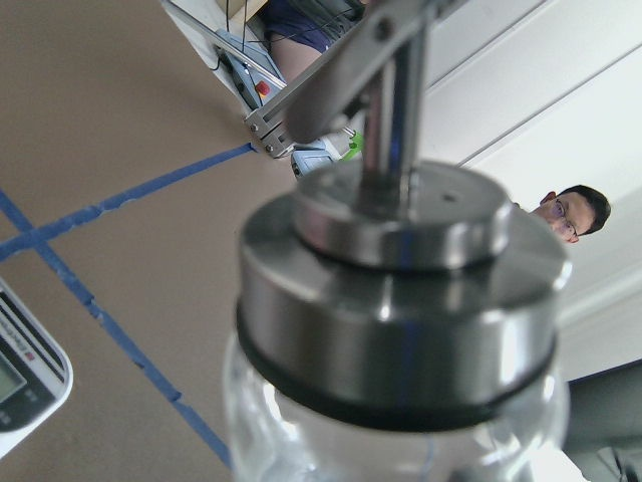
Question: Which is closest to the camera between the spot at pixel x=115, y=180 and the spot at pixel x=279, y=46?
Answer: The spot at pixel x=115, y=180 is closer.

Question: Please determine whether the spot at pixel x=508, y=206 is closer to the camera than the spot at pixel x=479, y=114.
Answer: Yes

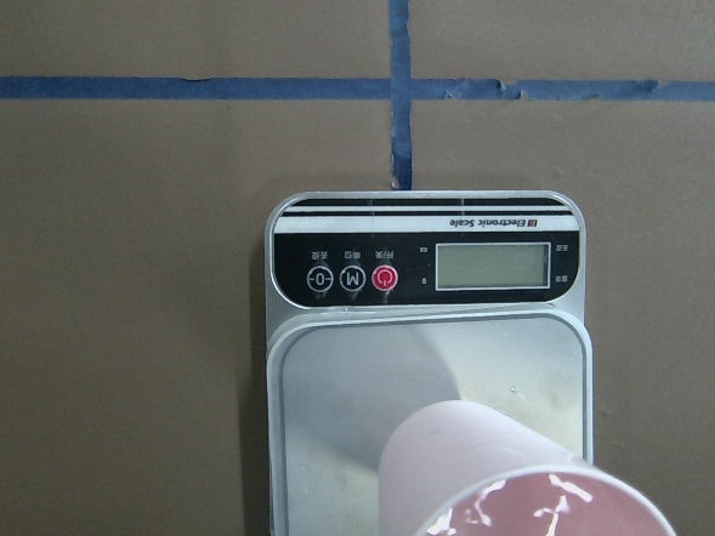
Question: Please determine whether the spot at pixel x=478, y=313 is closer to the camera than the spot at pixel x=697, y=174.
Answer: Yes

